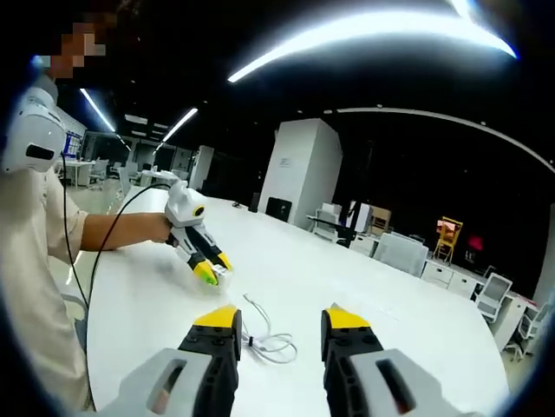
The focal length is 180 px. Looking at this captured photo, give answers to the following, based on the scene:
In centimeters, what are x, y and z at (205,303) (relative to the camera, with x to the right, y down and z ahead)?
(-13.1, 14.6, 28.0)

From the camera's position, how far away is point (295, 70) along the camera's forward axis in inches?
74.45

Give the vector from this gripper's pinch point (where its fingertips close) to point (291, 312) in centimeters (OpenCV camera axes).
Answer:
(1.2, 12.6, 20.2)

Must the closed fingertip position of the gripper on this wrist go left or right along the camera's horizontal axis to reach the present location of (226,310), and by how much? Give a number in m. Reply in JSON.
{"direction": "left", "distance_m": 0.042}

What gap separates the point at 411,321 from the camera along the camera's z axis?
13.12 inches

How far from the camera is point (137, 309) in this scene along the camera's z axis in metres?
0.19

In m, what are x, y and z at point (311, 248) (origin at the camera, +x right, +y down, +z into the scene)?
(0.153, 0.139, 0.876)

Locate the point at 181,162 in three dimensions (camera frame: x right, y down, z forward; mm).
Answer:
(-3116, -1815, 5024)

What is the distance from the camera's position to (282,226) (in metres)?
1.31

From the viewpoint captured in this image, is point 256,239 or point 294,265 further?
point 256,239

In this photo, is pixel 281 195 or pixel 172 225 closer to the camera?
pixel 172 225

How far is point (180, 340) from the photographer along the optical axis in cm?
18.0

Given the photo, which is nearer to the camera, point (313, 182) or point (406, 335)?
point (406, 335)

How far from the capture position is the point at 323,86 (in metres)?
2.07

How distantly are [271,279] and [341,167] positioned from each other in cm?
375.2

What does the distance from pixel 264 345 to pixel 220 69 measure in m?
3.28

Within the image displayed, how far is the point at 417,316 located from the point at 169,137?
6.64 metres

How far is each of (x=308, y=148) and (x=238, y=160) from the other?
2.37 meters

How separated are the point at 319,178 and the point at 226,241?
288.7 cm

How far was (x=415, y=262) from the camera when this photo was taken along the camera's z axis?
1.14 m

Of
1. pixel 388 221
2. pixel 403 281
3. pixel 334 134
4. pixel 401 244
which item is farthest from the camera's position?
pixel 334 134

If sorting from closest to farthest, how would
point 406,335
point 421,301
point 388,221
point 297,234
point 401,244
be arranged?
point 406,335 < point 421,301 < point 297,234 < point 401,244 < point 388,221

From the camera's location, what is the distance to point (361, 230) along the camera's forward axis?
7.775 ft

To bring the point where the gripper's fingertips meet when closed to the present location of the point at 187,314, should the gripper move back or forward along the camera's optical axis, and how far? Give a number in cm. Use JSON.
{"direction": "forward", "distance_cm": 11.0}

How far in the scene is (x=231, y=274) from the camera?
0.33 m

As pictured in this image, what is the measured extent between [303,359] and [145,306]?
25.5 centimetres

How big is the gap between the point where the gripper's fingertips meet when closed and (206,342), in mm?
77
